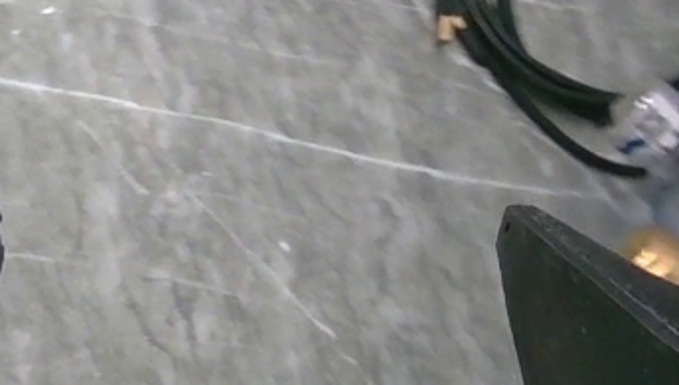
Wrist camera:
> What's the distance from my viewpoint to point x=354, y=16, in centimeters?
42 centimeters
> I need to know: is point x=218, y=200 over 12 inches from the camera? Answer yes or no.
yes
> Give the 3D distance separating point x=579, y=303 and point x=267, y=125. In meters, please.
0.30 meters
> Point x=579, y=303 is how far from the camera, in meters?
0.11 meters
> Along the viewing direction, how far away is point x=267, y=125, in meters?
0.40 meters
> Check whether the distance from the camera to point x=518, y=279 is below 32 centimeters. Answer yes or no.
yes
